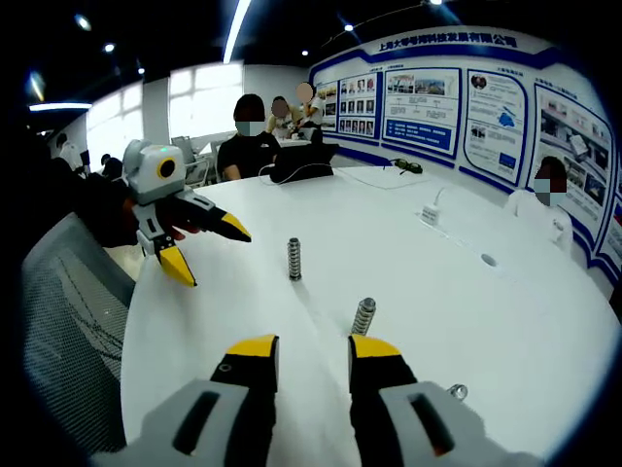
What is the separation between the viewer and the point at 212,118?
134.41 inches

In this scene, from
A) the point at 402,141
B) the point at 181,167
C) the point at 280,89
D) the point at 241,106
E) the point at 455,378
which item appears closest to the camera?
the point at 455,378

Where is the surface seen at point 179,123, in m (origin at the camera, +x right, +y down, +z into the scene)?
(-2.843, -2.469, 3.092)

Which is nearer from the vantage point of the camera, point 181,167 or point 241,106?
point 181,167

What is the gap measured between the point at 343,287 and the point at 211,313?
0.164 metres

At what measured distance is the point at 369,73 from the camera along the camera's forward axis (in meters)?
2.222

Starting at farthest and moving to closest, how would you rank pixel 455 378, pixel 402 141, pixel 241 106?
pixel 402 141, pixel 241 106, pixel 455 378

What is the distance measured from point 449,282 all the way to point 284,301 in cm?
23.5

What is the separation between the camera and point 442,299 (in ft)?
0.742

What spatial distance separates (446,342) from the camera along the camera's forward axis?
17.0 cm

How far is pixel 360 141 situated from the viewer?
2.999 m

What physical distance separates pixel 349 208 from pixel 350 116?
3292mm

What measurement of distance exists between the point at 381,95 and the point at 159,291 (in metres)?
3.117

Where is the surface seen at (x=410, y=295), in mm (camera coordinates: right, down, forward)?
(123, 70, 236)

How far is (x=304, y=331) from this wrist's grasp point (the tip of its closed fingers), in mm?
77

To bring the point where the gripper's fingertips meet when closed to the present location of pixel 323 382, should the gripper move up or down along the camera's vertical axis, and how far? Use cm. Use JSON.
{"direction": "down", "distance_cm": 6.1}

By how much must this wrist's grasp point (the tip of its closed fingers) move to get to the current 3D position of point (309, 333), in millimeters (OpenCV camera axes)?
(-9, 32, 67)

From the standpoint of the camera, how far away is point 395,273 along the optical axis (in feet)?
0.894

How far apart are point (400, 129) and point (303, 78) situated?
10.439 ft

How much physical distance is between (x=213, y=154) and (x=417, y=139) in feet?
7.168

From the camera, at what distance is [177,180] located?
203mm

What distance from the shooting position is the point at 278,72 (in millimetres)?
3441

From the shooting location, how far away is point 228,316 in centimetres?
20.4

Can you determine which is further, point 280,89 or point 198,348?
point 280,89

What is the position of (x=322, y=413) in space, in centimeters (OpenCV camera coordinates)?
(0.6, 13.9, 12.1)

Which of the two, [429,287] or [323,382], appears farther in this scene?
[429,287]

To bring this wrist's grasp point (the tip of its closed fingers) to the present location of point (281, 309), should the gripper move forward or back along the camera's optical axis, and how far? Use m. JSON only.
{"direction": "forward", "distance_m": 0.092}
